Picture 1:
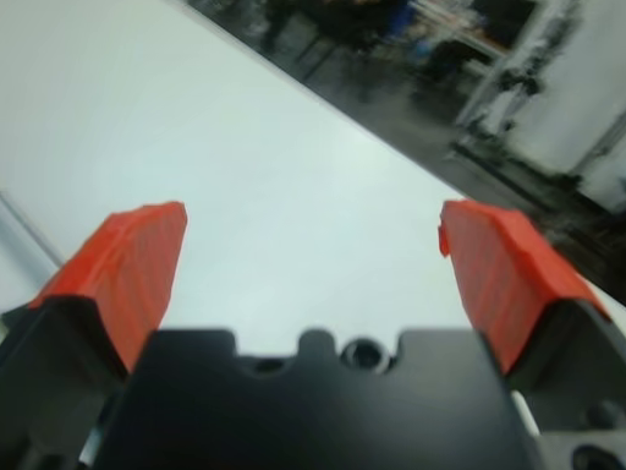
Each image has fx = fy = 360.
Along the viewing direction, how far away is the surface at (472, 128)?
2440 millimeters
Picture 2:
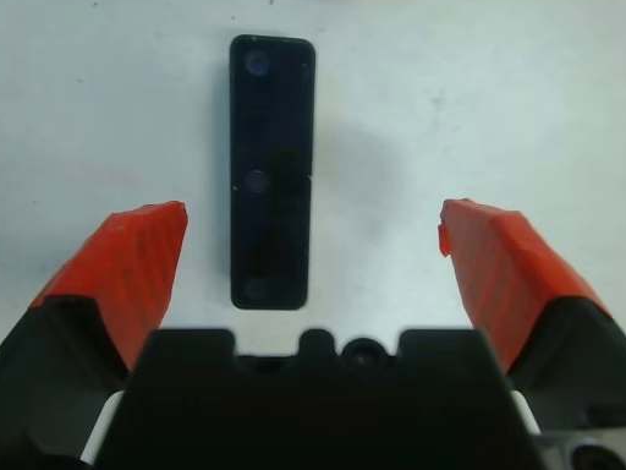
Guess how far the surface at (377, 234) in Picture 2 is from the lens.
137 millimeters
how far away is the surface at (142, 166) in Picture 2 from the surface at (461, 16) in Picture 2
124 millimeters
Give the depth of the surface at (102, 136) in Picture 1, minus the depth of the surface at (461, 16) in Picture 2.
244 millimeters
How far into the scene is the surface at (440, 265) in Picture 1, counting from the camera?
411 millimeters
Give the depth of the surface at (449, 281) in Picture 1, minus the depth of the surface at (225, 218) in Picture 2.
263 millimeters
